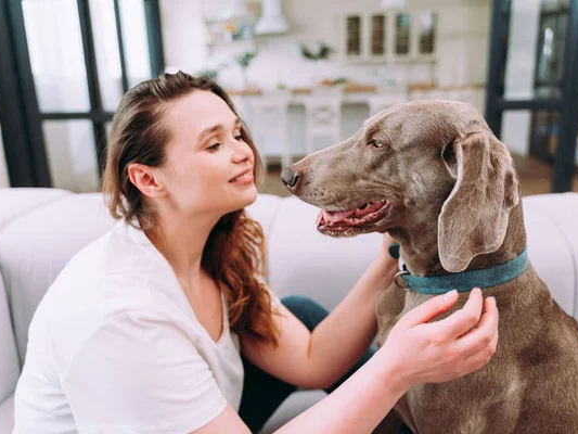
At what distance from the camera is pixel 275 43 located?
722 cm

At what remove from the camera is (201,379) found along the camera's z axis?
1024 millimetres

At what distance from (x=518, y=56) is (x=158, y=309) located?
3.46 metres

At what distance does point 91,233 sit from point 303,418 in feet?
3.15

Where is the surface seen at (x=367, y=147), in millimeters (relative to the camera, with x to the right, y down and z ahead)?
(158, -141, 1067)

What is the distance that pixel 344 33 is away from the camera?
7.12 m

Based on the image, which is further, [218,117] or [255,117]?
[255,117]

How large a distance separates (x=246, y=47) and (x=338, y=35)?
4.14 ft

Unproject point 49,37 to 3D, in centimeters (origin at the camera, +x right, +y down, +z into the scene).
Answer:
(-178, -133, 393)

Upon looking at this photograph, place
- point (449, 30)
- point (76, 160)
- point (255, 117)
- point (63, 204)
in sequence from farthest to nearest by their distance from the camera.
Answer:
point (449, 30)
point (255, 117)
point (76, 160)
point (63, 204)

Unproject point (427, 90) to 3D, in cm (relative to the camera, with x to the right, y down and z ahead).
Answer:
(171, -155, 648)

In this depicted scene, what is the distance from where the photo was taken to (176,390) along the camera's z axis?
38.3 inches

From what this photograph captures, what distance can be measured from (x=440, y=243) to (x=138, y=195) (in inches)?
27.2

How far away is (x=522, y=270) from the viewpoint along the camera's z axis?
103 centimetres

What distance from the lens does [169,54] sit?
713 cm

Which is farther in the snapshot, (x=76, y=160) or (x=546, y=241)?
(x=76, y=160)

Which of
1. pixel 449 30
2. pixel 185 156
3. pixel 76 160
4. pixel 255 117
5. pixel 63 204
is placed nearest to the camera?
pixel 185 156

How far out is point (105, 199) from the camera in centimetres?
128

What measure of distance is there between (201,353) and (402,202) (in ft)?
1.80

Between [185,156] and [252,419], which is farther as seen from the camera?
[252,419]

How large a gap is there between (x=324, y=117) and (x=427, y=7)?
7.82 ft

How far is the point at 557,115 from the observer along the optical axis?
11.0 feet

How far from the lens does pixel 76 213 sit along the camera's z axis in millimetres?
1726
